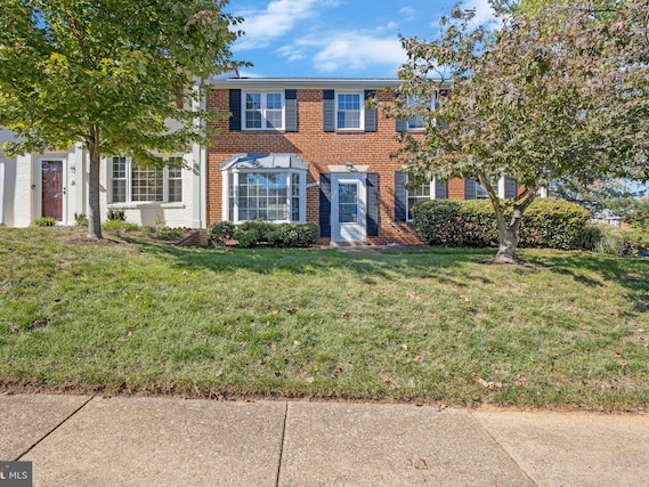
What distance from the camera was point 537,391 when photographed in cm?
361

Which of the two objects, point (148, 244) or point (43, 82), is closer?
point (43, 82)

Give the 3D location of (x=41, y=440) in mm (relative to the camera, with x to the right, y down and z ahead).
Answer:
(-2022, 1409, 2624)

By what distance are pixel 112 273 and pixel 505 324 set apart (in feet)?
18.0

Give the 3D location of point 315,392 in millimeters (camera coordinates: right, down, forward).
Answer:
(-86, 1387, 3456)

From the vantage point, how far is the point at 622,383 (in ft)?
12.5

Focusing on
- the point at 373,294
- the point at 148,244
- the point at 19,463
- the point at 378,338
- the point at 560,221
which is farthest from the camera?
the point at 560,221

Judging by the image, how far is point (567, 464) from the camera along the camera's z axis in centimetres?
259

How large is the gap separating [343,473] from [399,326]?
90.0 inches

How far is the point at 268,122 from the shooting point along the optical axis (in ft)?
41.9

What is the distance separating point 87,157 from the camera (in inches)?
465

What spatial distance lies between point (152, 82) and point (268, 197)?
610cm

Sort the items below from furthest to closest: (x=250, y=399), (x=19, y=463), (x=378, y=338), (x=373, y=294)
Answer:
(x=373, y=294), (x=378, y=338), (x=250, y=399), (x=19, y=463)

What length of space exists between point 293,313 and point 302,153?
895cm

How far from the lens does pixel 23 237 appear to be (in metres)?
7.32

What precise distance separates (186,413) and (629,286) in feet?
21.8

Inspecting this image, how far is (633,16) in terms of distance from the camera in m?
4.62

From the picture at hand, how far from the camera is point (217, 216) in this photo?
495 inches

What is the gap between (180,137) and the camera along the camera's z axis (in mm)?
8048

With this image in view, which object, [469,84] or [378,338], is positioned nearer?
[378,338]

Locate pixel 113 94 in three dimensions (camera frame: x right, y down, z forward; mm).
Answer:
(-3447, -2441, 6015)

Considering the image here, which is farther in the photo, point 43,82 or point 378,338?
point 43,82

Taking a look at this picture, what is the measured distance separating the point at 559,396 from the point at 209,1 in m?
7.04
